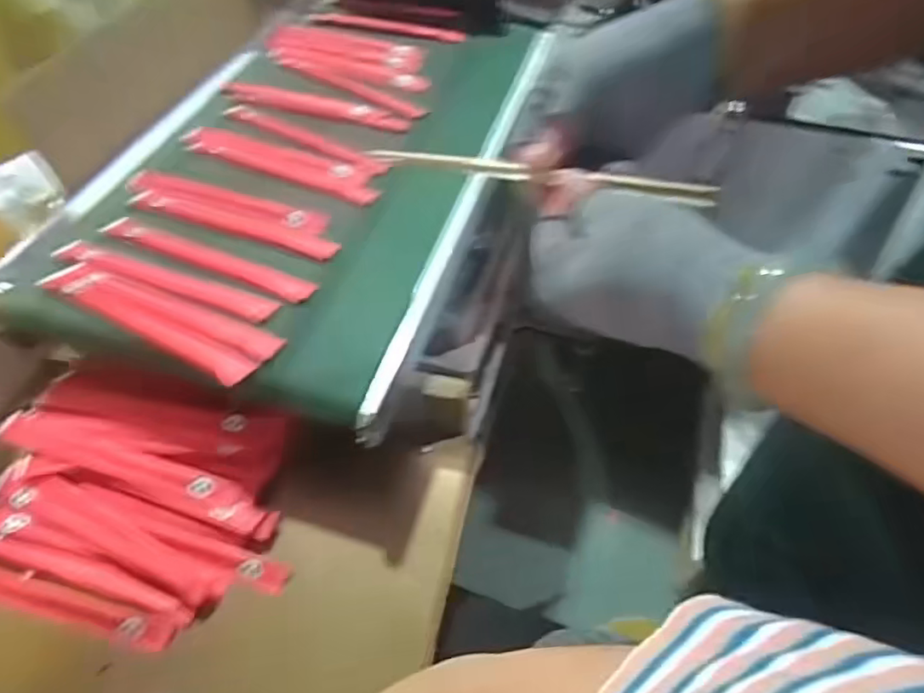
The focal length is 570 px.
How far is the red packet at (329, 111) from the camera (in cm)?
73.3
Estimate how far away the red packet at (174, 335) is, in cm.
51.1
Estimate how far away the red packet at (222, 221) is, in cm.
59.0
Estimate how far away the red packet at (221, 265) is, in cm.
56.3
